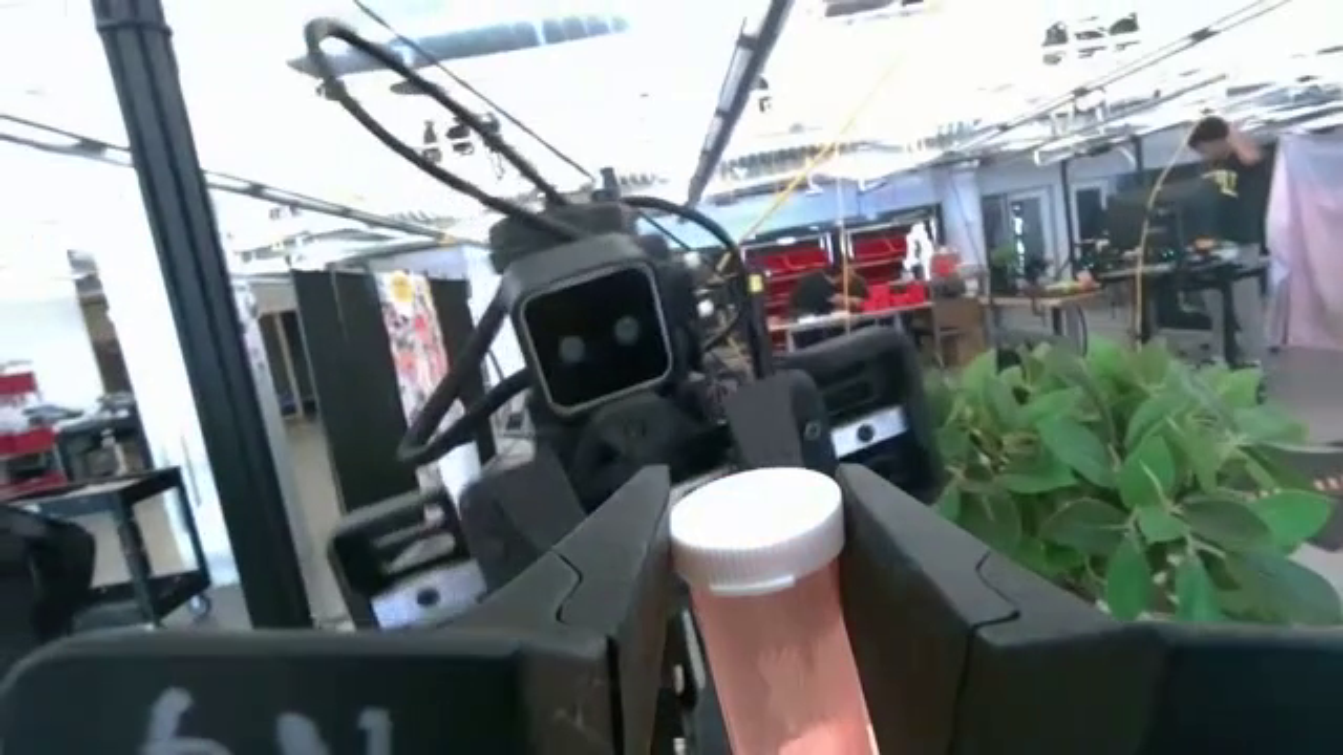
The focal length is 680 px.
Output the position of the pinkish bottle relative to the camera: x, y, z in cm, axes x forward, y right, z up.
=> 9.1, 1.3, -3.5
